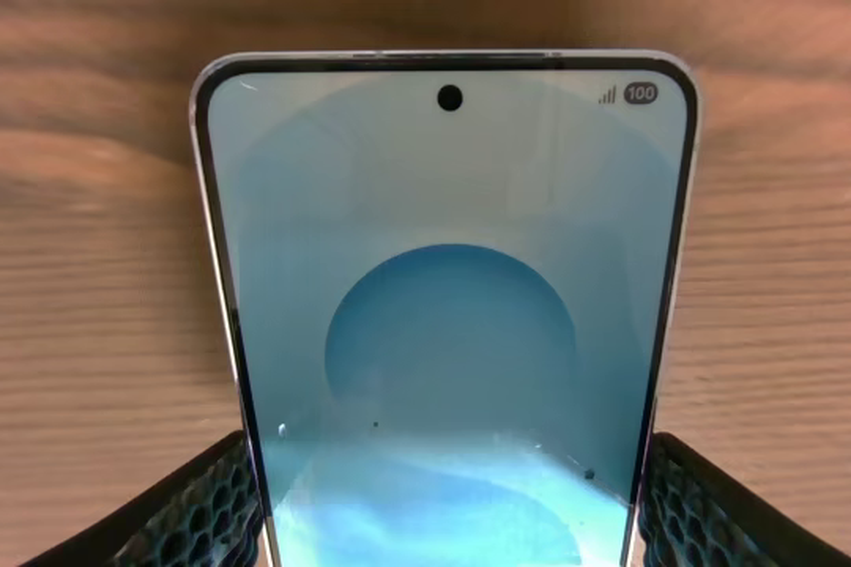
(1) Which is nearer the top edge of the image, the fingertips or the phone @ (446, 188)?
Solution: The phone @ (446, 188) is closer to the top edge than the fingertips.
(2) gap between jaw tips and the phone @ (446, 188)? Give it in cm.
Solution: I estimate 5.2 cm.
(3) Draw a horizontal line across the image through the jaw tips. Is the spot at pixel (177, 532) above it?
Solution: No.
